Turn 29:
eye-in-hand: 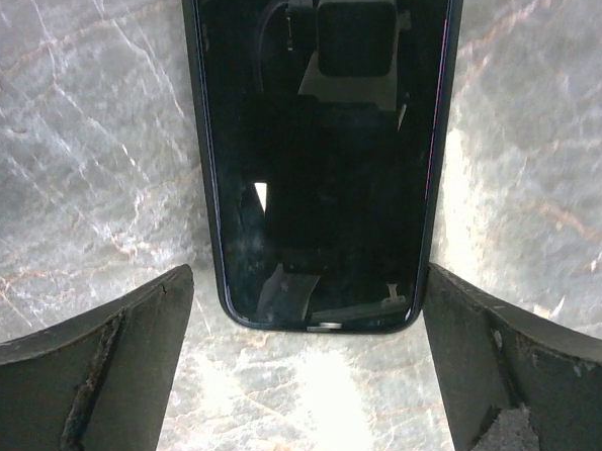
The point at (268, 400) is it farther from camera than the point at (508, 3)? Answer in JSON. {"answer": true}
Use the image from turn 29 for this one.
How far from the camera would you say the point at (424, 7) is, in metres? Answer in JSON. {"answer_m": 0.106}
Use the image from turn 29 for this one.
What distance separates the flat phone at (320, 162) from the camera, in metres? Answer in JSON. {"answer_m": 0.127}
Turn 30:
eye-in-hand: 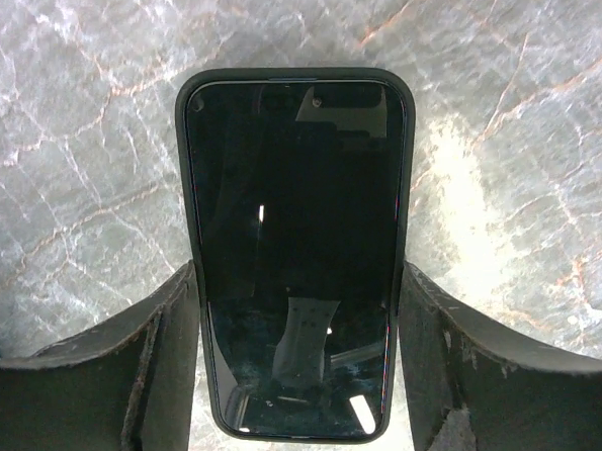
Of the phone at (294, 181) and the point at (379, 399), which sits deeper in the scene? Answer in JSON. {"answer": "point at (379, 399)"}
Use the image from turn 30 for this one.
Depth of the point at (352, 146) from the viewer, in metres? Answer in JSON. {"answer_m": 0.126}
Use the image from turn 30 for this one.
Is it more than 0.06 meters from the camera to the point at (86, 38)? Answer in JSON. {"answer": true}
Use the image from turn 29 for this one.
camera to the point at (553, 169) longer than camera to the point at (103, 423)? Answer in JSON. {"answer": true}
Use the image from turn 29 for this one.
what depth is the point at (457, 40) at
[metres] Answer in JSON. {"answer_m": 0.111}
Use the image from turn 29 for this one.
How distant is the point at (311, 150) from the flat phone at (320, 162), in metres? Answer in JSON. {"answer_m": 0.005}
